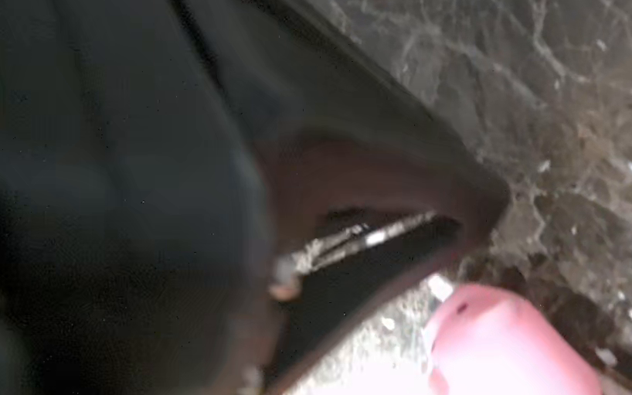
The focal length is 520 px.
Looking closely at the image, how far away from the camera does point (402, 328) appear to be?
0.477ft

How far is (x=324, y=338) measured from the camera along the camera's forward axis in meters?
0.093

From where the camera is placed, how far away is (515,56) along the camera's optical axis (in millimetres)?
140

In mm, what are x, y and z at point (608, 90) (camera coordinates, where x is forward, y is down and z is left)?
(125, -27, -75)

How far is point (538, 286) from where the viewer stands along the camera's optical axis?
0.416 ft

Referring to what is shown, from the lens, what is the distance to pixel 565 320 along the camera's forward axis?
0.122m

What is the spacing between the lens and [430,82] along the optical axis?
152 mm

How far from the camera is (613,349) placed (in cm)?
11.4

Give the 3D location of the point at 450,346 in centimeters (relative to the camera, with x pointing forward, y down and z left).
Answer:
(11.4, 3.2, -3.1)

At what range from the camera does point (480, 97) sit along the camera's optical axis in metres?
0.143

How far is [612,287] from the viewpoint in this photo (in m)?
0.117

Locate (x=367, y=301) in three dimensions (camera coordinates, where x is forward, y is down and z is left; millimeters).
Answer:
(97, 18, -10)
